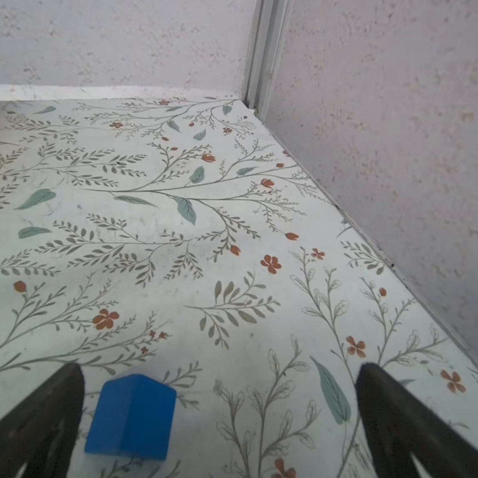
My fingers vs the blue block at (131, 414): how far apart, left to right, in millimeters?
left by 44 millimeters
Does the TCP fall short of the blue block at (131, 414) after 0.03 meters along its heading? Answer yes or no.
no
